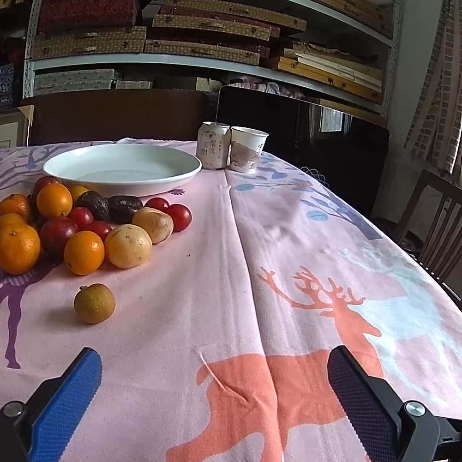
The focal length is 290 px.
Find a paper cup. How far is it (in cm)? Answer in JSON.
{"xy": [249, 149], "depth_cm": 50.6}
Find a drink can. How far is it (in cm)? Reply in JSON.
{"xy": [214, 146], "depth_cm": 50.9}
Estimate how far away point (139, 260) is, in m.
0.241
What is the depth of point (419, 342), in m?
0.202
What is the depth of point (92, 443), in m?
0.113
